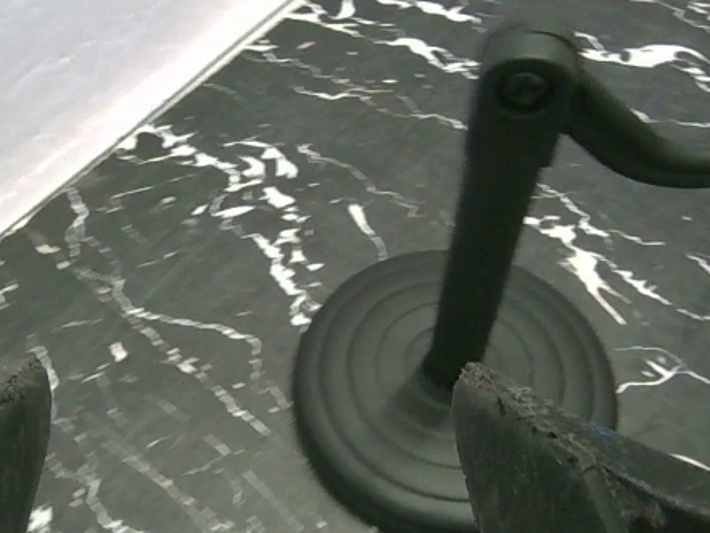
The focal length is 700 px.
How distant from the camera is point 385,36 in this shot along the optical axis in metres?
0.383

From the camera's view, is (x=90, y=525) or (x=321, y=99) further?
(x=321, y=99)

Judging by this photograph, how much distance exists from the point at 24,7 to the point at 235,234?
0.134 metres

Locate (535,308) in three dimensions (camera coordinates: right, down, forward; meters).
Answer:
(0.064, 0.016, 0.264)

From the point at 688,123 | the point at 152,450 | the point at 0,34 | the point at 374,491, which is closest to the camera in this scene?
the point at 374,491

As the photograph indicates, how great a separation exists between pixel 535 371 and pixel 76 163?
23.1cm

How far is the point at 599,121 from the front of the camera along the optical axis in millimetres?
143

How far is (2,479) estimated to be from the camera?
111mm

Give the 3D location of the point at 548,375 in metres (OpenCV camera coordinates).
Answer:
(0.065, 0.038, 0.247)

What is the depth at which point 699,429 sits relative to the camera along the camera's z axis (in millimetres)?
252

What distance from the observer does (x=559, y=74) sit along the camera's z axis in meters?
0.133

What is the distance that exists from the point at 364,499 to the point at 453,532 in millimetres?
29

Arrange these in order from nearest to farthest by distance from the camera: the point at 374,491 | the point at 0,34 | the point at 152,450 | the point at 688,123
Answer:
the point at 374,491 → the point at 152,450 → the point at 0,34 → the point at 688,123

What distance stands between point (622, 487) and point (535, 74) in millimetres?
78

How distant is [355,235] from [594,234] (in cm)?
9.8

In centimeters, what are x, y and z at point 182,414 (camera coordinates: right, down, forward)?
(-6.4, 5.5, 25.3)

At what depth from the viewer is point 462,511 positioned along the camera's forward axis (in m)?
0.220

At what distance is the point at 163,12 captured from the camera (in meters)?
0.352

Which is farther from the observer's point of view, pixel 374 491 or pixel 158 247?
pixel 158 247

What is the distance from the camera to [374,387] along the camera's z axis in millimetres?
242

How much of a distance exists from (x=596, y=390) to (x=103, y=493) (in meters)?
0.174

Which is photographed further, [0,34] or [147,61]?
[147,61]

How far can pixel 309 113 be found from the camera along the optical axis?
348 millimetres
